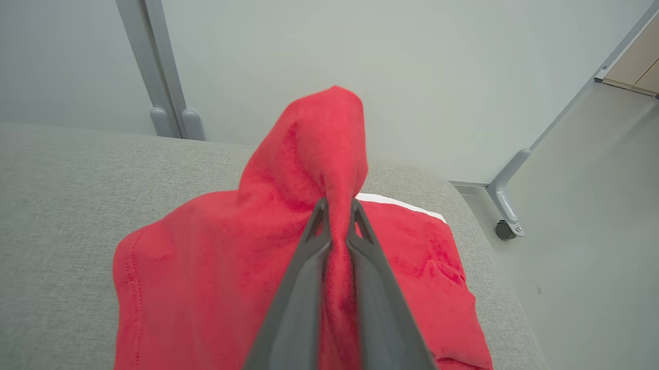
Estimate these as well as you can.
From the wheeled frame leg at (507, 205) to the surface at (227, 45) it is 93.1 cm.
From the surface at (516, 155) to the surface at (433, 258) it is 71.4 cm.
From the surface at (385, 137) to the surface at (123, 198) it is 57.7 cm.
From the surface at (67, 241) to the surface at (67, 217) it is 2.8 cm.
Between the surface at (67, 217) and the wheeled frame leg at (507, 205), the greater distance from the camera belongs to the wheeled frame leg at (507, 205).
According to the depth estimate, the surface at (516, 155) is 76.8 cm from the camera.
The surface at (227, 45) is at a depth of 50.1 cm.
